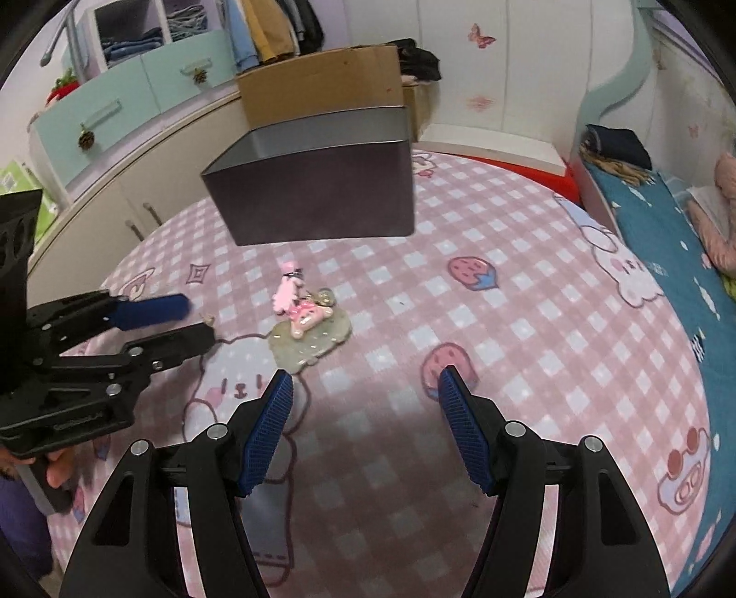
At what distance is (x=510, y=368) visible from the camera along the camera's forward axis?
12.2 cm

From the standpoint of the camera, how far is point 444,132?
3.592 ft

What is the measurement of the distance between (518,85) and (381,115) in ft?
4.241

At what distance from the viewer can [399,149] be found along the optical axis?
138 millimetres

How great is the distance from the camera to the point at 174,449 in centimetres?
6.6

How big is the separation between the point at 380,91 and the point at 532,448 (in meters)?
0.890

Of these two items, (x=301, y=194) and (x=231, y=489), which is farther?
(x=301, y=194)

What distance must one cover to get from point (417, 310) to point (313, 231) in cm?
9.5

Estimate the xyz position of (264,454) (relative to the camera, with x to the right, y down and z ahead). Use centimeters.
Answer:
(-3.2, 4.8, 8.0)

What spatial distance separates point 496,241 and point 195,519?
0.675ft

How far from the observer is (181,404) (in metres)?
0.133

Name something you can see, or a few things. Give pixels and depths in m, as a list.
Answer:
- charms (308,327): 0.138 m

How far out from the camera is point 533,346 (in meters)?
0.127

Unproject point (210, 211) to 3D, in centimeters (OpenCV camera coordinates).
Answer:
(-16.3, -10.1, 26.1)

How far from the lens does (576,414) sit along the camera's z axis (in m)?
0.100

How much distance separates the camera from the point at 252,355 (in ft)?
0.484

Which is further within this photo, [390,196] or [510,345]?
[390,196]

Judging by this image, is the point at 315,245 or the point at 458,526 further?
the point at 315,245
